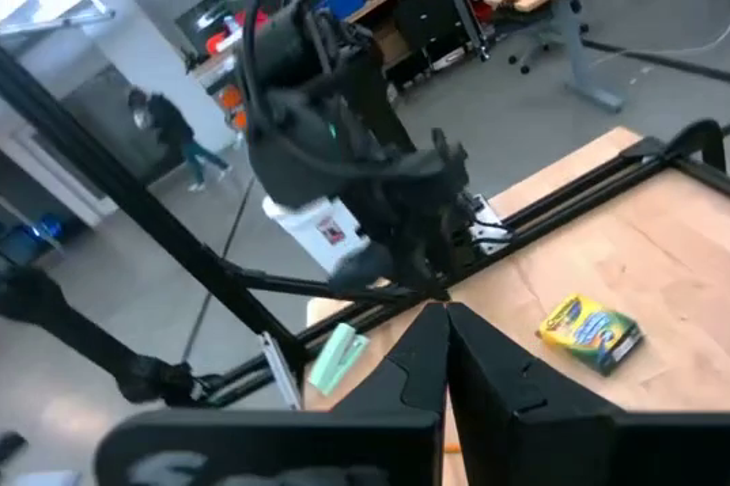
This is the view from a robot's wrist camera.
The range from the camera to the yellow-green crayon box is 54.0 centimetres.
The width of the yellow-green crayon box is 10.0 centimetres.
